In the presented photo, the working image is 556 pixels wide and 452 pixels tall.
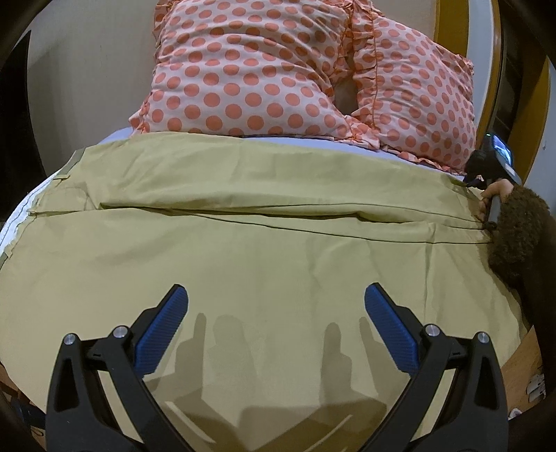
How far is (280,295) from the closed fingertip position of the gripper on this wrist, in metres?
0.02

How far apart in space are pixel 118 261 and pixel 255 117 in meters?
0.31

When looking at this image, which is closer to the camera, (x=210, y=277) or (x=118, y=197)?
(x=210, y=277)

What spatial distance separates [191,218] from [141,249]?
55 millimetres

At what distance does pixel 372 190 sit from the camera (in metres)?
0.25

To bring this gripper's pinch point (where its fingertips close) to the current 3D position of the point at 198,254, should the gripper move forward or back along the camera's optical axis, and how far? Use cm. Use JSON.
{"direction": "forward", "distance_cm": 2.9}

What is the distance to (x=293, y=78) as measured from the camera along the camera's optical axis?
0.35m

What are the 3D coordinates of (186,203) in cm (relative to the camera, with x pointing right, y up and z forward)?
(-8.5, 2.2, 18.5)

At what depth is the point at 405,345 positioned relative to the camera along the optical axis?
0.06 meters

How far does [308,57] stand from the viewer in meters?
0.35

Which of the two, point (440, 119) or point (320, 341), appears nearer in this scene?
point (320, 341)

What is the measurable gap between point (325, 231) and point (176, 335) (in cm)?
14.7

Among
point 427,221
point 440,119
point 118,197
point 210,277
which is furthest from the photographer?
point 440,119

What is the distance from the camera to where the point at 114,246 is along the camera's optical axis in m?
0.14

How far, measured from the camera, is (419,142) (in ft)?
1.20

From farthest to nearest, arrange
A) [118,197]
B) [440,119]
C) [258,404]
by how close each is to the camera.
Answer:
[440,119] > [118,197] > [258,404]

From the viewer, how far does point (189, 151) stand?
253 mm

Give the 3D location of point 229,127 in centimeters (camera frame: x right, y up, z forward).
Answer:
(-8.4, 17.4, 33.6)

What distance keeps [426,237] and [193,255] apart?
0.23 m

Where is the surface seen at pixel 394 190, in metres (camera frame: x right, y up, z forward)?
(0.159, 0.050, 0.259)

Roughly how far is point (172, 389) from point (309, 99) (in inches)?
17.64

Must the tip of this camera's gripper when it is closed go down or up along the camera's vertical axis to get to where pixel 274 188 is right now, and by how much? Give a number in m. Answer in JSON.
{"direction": "up", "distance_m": 0.073}

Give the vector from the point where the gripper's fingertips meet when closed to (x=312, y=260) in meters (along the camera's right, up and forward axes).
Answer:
(0.027, 0.009, 0.034)

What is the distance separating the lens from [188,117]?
31.2 cm

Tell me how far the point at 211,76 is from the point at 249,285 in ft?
1.18

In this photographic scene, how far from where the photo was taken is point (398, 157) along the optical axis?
0.39 m

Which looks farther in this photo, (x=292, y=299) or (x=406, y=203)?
(x=406, y=203)
